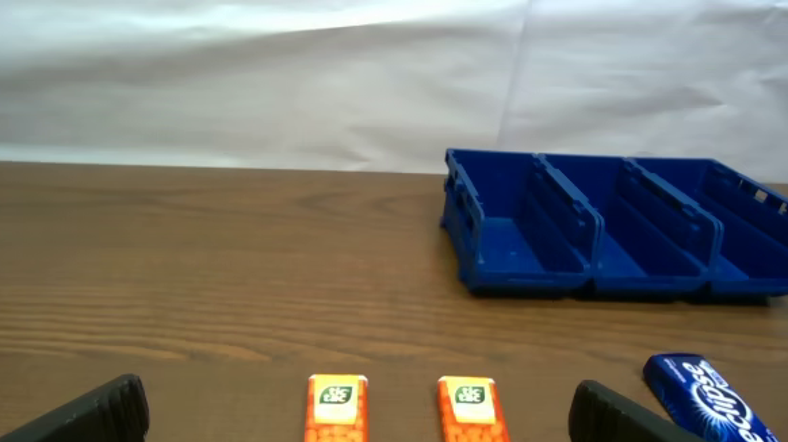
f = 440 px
From the current fingertip position, the small orange mint box at pixel <336, 421> is reached by moving 0.6 inches to the left, 5.5 inches down and 4.6 inches forward.
